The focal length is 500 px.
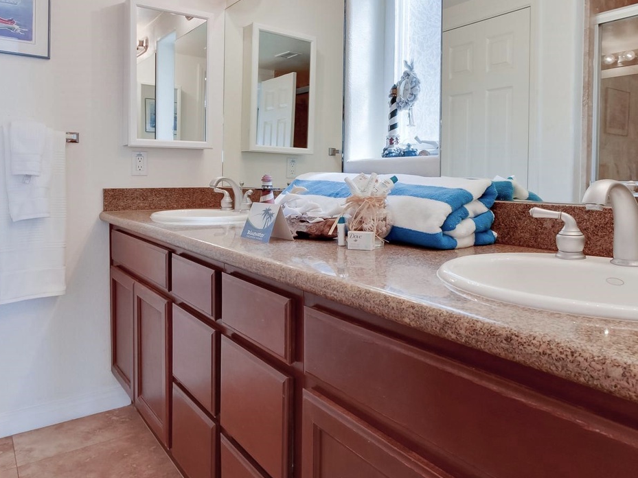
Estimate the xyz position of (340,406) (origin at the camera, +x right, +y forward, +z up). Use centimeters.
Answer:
(4, 87, -28)

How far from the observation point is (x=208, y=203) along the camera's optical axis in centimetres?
263

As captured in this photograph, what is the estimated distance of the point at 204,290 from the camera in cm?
137

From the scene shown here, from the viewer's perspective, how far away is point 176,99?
8.04ft

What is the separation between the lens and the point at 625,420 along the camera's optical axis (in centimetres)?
47

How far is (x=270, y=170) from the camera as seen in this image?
2.28m

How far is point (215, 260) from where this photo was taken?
1.31 metres

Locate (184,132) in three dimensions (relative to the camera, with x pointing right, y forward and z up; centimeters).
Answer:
(-66, 249, 54)

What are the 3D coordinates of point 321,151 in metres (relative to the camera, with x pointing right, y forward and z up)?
(0.02, 1.97, 0.36)

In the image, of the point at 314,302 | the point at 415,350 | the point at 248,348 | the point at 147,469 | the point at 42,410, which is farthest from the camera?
the point at 42,410

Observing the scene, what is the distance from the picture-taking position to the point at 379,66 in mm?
1715

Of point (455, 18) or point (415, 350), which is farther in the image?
point (455, 18)

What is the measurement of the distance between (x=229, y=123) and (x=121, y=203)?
64cm

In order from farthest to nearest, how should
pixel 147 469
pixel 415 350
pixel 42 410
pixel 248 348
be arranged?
pixel 42 410 > pixel 147 469 > pixel 248 348 > pixel 415 350

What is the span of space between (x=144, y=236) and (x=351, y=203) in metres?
0.94

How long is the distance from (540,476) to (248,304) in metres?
0.72

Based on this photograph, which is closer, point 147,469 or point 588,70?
point 588,70

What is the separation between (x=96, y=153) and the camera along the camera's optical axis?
2348 millimetres

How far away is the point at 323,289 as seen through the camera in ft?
2.76

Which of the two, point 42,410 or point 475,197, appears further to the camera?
point 42,410

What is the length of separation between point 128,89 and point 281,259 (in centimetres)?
168

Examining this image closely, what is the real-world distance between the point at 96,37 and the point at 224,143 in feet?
2.46

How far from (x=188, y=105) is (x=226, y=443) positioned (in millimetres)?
1714
